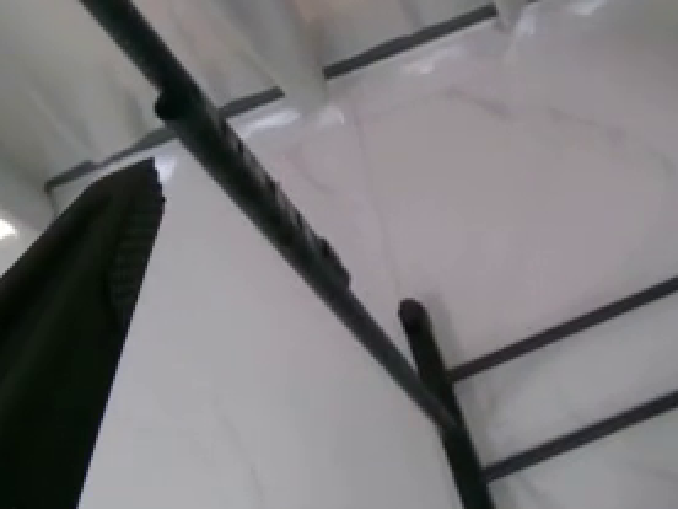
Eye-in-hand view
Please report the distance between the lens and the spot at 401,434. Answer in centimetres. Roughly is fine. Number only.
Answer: 111
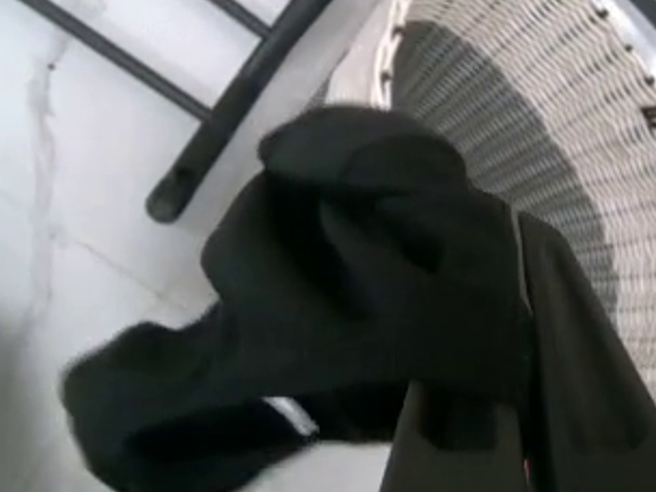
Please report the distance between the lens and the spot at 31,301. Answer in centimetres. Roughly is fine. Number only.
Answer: 79
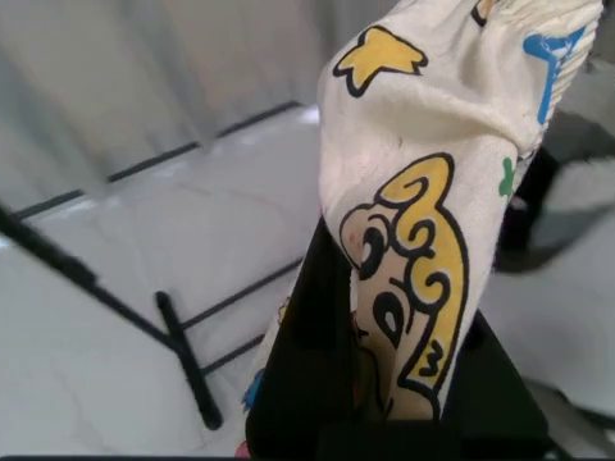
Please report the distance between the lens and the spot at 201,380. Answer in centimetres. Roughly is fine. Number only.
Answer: 105
